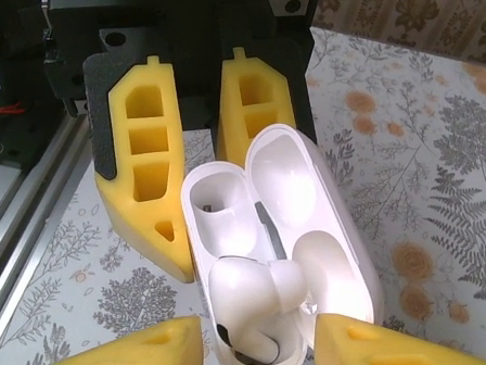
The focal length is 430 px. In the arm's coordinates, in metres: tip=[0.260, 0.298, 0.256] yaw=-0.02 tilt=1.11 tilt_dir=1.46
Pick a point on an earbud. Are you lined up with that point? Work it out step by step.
Earbud: pixel (250, 290)
Spot straight below the gripper: (258, 338)
Gap right in the image ≈ -0.003 m
Gap up in the image ≈ 0.008 m
Image right, in the arm's axes = (cos(yaw), sin(yaw)) = (cos(-0.02), sin(-0.02)) = (1.000, -0.020)
Image up, in the arm's axes = (-sin(yaw), cos(yaw)) = (0.020, 1.000)
Move = gap right × image right + gap up × image up = -0.003 × (1.000, -0.020) + 0.008 × (0.020, 1.000) = (-0.003, 0.008) m
Target = tip + move = (0.260, 0.298) + (-0.003, 0.008) = (0.257, 0.306) m
Length of the move = √((-0.003)² + 0.008²) = 0.009 m
Lined up (within 0.02 m)? 0.009 < 0.02, so yes
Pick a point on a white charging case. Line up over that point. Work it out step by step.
White charging case: pixel (286, 176)
Spot straight below the gripper: (258, 338)
Gap right in the image ≈ 0.006 m
Gap up in the image ≈ 0.040 m
Image right, in the arm's axes = (cos(yaw), sin(yaw)) = (cos(-0.02), sin(-0.02)) = (1.000, -0.020)
Image up, in the arm's axes = (-sin(yaw), cos(yaw)) = (0.020, 1.000)
Move = gap right × image right + gap up × image up = 0.006 × (1.000, -0.020) + 0.040 × (0.020, 1.000) = (0.007, 0.040) m
Target = tip + move = (0.260, 0.298) + (0.007, 0.040) = (0.267, 0.338) m
Length of the move = √(0.007² + 0.040²) = 0.041 m
Lined up before the move (within 0.02 m)? 0.041 ≥ 0.02, so no
